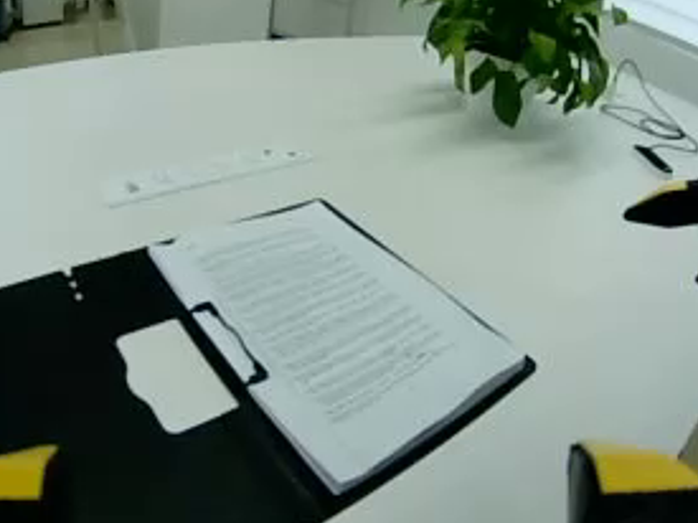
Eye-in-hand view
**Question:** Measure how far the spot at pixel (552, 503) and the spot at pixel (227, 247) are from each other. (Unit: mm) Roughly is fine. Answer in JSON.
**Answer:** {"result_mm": 379}

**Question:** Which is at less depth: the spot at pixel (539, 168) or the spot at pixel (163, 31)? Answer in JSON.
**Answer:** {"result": "spot at pixel (539, 168)"}

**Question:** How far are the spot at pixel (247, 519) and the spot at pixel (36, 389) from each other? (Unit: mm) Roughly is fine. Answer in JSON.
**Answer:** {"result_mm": 191}

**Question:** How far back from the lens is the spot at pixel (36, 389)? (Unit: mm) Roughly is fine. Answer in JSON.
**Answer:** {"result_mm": 354}

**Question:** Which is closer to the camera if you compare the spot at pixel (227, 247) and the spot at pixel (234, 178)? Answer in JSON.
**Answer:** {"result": "spot at pixel (227, 247)"}

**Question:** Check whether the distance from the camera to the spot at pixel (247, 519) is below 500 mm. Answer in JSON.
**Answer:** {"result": true}

